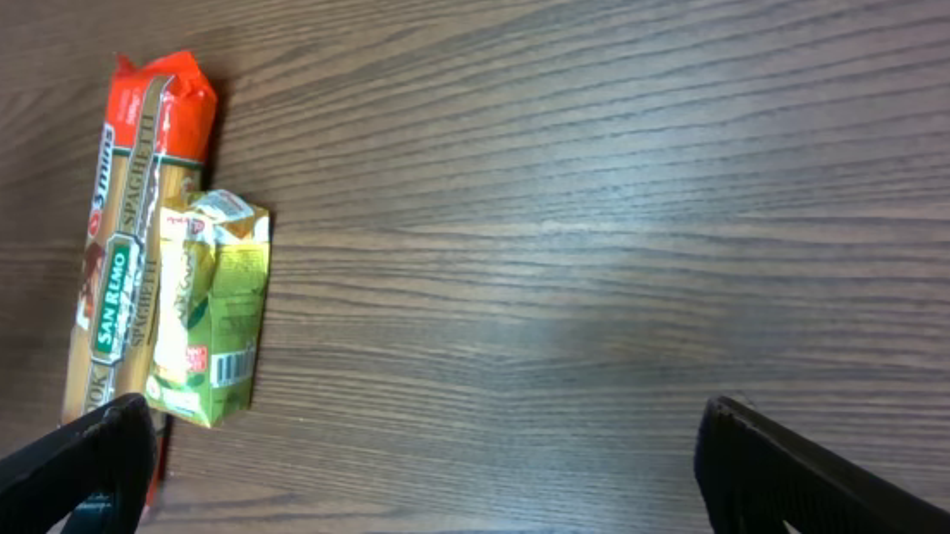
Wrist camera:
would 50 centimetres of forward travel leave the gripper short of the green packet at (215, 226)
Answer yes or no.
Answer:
no
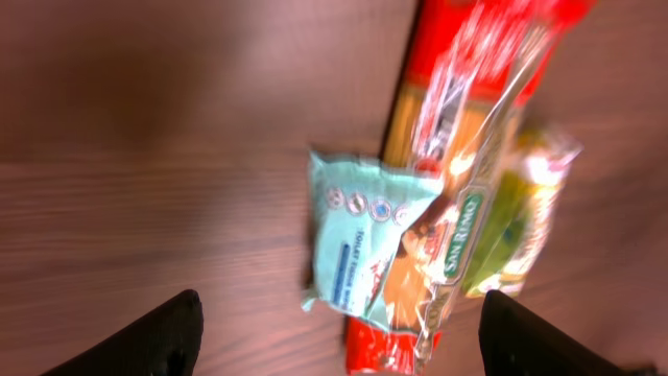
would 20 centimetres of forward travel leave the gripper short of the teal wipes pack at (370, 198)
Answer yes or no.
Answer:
no
